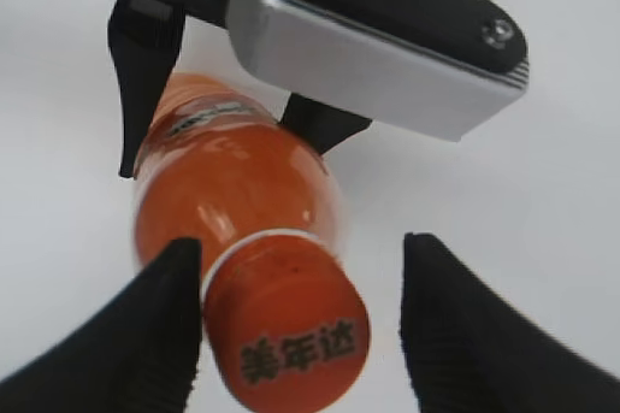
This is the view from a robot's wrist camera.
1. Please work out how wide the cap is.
0.028 m
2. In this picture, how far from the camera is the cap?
0.104 m
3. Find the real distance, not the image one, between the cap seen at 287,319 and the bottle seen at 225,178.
0.052 m
